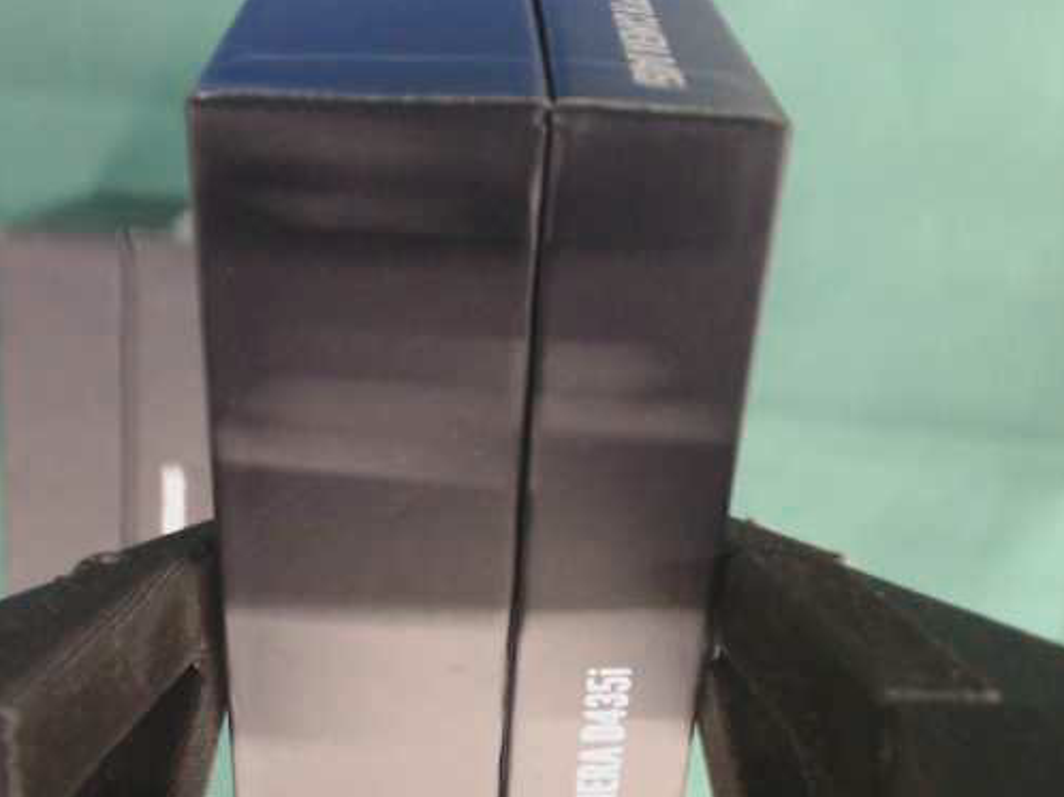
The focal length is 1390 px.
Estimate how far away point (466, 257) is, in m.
0.108
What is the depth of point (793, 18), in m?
0.412
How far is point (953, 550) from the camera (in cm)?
46.4
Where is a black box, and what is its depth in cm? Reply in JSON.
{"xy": [488, 385], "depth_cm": 11.5}
